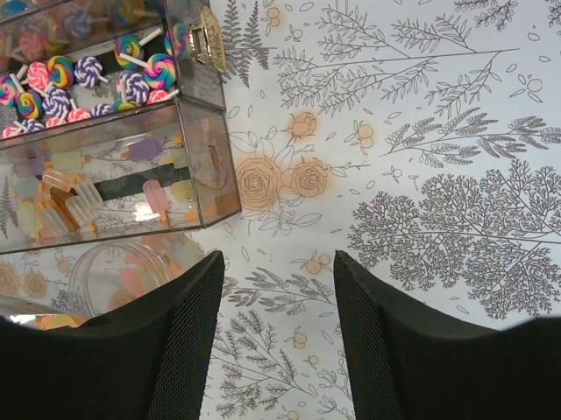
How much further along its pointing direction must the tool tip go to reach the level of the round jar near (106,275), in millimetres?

76

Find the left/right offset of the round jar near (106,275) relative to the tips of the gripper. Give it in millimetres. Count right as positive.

-158

